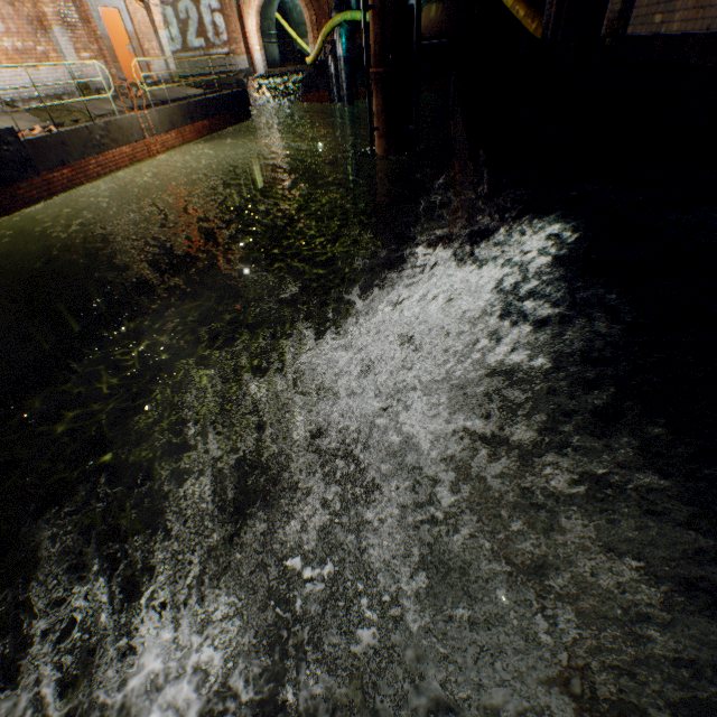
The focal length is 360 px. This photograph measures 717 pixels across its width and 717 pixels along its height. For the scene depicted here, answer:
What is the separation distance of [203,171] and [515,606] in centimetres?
1715

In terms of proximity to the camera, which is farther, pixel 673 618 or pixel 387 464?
pixel 387 464

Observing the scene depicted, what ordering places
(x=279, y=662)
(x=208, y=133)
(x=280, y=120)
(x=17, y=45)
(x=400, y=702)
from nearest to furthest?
(x=400, y=702) → (x=279, y=662) → (x=17, y=45) → (x=208, y=133) → (x=280, y=120)

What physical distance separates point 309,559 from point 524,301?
172cm

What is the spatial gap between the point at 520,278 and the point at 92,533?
26.8 feet

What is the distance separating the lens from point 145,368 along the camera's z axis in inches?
379

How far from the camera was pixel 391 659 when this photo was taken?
62.7 inches

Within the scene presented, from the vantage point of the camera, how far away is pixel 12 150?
8.00 m

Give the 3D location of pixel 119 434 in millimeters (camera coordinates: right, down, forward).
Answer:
(-5390, 1704, 8078)

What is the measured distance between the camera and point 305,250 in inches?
603

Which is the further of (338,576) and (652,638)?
(338,576)

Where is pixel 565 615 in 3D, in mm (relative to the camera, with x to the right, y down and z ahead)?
(682, 848, 1183)

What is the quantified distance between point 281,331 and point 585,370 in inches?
382

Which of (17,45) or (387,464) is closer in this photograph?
(387,464)

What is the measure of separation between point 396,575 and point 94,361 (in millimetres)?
9233

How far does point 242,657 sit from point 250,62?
29.2 metres

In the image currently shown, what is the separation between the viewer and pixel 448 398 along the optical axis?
19.6 ft

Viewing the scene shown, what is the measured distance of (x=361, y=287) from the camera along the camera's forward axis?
39.9 feet

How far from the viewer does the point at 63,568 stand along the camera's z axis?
609 cm

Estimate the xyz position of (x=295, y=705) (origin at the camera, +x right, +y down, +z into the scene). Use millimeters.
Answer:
(-761, 4167, 4309)

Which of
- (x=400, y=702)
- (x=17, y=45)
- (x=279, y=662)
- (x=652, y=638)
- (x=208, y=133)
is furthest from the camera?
(x=208, y=133)

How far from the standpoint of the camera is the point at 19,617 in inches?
219

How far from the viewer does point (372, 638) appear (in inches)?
178
